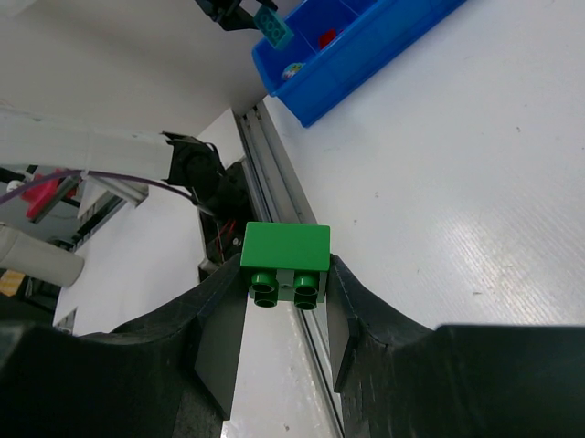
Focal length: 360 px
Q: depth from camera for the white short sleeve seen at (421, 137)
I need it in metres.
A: Not in the image
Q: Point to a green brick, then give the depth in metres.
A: (286, 248), 0.130 meters
